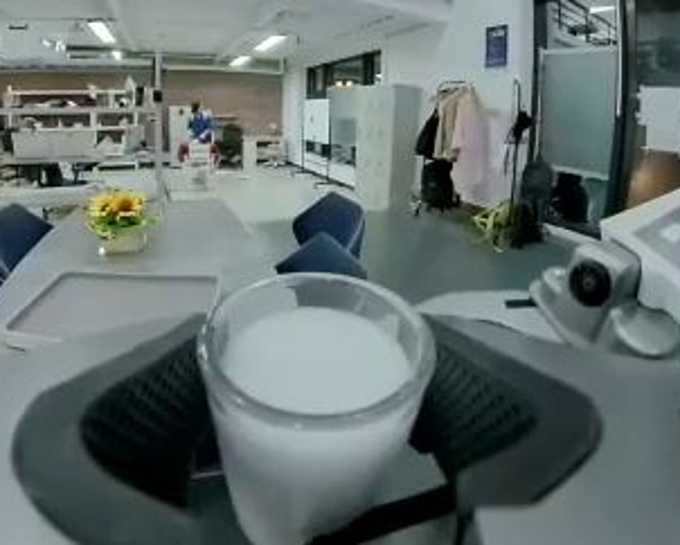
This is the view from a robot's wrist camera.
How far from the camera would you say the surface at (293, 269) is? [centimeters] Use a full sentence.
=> From the viewpoint of this photo, the surface at (293, 269) is 94.0 cm away.
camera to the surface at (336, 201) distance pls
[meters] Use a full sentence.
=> The z-distance from the camera to the surface at (336, 201) is 1.282 m.
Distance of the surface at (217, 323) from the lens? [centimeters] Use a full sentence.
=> The surface at (217, 323) is at a depth of 8.5 cm.
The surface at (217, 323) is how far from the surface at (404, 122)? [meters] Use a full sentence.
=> The direct distance between the surface at (404, 122) and the surface at (217, 323) works out to 4.588 m.
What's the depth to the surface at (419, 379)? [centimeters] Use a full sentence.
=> In this image, the depth of the surface at (419, 379) is roughly 8.1 cm.
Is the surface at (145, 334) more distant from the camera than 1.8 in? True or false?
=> true
